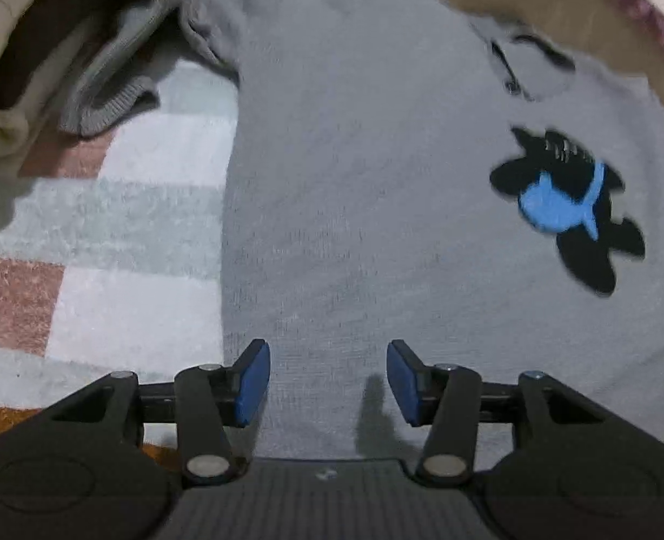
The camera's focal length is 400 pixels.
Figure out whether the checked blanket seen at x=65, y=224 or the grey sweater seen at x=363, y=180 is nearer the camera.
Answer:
The checked blanket
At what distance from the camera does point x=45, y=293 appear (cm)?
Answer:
18 cm
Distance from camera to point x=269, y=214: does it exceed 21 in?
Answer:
No
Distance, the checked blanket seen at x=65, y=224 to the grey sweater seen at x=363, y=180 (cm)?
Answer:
19 cm
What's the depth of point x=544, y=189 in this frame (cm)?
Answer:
30 cm
